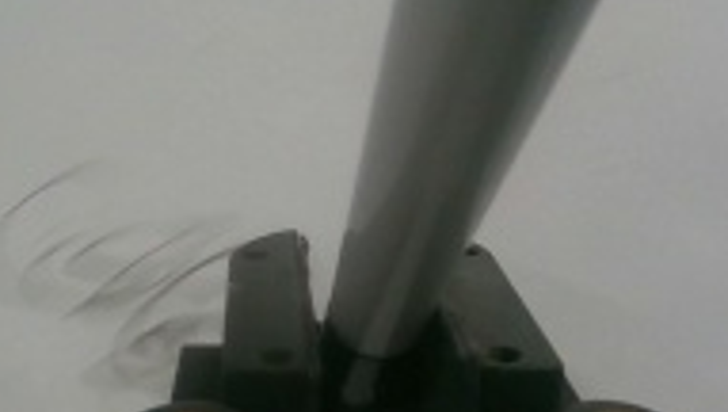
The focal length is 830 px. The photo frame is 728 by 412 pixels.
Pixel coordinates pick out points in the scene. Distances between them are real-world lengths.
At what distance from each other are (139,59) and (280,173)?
0.045 metres

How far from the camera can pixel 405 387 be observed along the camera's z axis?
0.307 ft

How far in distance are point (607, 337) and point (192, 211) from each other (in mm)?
73

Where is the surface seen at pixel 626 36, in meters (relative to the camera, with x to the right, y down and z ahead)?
(0.044, -0.028, 0.147)

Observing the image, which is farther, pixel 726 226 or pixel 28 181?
pixel 28 181

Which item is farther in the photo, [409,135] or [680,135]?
[680,135]

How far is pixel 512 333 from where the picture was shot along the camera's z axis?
82 millimetres

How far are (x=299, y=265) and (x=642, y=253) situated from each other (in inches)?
2.31

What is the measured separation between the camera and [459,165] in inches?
2.50

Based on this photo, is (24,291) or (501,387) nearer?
(501,387)

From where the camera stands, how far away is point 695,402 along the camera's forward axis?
0.386ft

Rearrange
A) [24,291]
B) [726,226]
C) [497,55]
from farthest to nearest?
[24,291]
[726,226]
[497,55]

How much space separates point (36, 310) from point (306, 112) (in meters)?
0.062

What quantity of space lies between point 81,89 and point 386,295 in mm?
111

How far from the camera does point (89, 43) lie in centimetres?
17.3

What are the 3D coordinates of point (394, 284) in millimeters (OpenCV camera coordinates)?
(3, 7, 79)

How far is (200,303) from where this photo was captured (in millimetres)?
139

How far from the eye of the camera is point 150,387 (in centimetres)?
13.4

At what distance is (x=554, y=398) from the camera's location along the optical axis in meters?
0.076

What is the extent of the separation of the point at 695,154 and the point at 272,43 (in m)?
0.077

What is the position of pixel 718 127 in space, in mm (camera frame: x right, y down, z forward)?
(55, -12, 136)

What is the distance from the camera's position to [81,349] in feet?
0.464

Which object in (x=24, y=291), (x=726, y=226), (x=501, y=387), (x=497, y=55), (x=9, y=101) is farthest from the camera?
(x=9, y=101)
